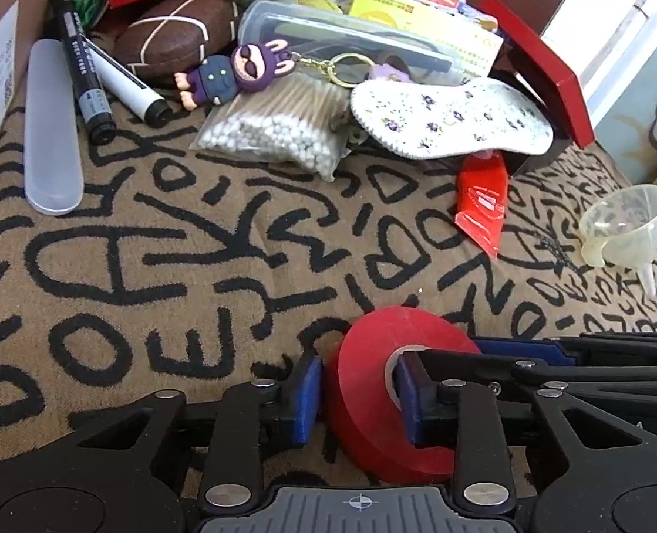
- Let me know the depth of point <137, 170>. Measure in cm.
- 19cm
- Let me know the depth of point <95, 133>. Measure in cm.
- 19cm
- Let me know the depth of point <615, 248>. Measure in cm.
- 31cm
- Let me know the depth of point <150, 225>. Measure in cm.
- 17cm
